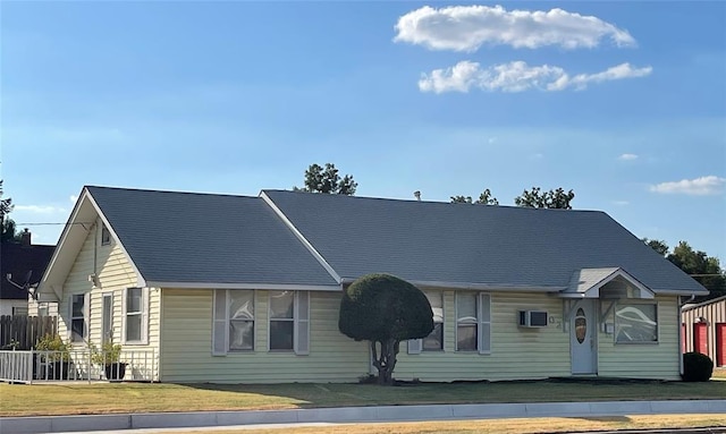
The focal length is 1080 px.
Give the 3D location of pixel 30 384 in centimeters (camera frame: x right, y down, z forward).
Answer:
(-758, 382, 2459)

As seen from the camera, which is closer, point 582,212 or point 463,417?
point 463,417

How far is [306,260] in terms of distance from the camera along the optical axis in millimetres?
27906

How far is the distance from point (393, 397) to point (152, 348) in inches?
243

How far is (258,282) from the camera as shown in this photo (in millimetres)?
25953

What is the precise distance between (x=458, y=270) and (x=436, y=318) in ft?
5.32

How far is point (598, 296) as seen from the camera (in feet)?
98.0

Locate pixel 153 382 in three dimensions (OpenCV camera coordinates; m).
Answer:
(-4.84, 3.83, 24.97)

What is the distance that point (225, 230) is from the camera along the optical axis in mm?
28547

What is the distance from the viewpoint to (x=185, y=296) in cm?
2559

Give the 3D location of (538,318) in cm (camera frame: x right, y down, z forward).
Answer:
(481, 280, 2966)

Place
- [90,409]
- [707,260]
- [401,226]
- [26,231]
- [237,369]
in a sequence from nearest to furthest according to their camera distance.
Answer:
[90,409] < [237,369] < [401,226] < [26,231] < [707,260]

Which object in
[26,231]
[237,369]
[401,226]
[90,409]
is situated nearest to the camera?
[90,409]

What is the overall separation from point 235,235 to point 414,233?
570cm

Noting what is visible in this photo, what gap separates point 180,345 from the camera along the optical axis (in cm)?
2547

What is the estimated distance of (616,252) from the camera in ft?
111

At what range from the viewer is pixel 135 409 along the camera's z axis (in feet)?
64.2

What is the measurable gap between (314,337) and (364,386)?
216 centimetres

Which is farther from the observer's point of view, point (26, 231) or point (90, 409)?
point (26, 231)

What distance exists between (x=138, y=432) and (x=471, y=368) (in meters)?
13.4

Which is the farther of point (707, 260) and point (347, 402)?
point (707, 260)

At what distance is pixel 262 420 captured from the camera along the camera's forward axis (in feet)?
64.3

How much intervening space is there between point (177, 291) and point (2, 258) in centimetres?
2691
